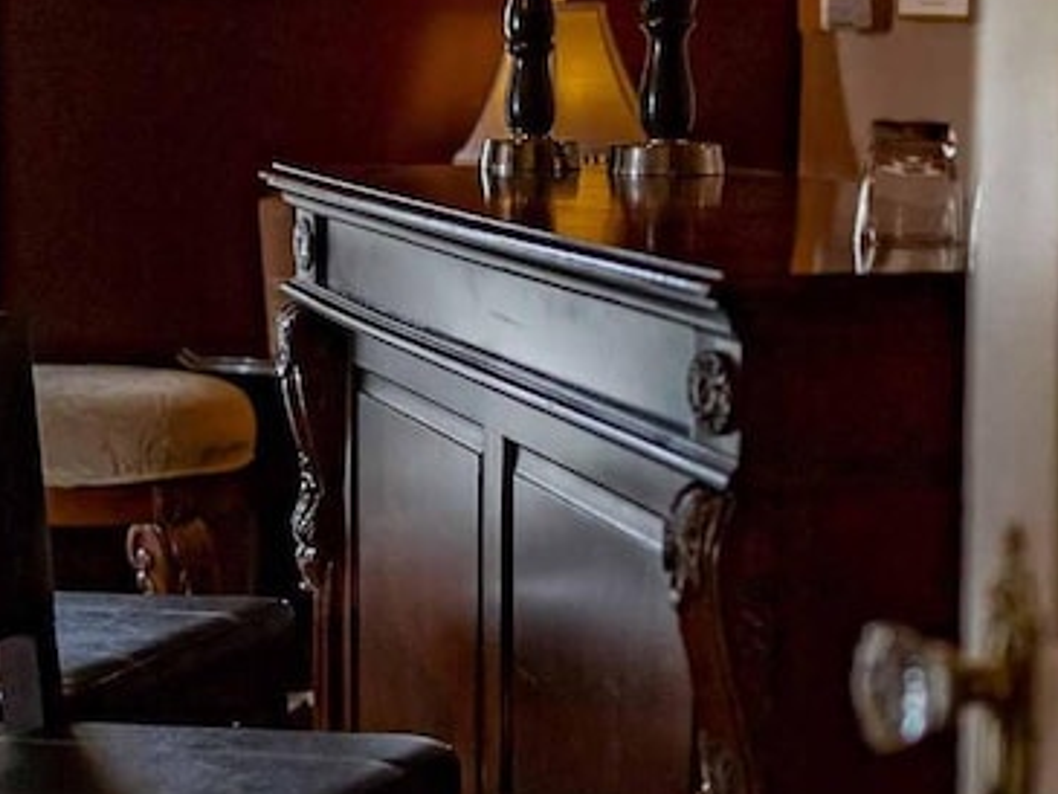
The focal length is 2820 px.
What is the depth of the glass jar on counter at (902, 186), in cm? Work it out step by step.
Edge pixels: (908, 120), (908, 258)
Physical size ≈ 9.5 cm
Size in the image = 258 − 120 = 138 px
Distance = focal length × physical size ÷ size in the image = 2820 × 9.5 ÷ 138 = 194.1 cm
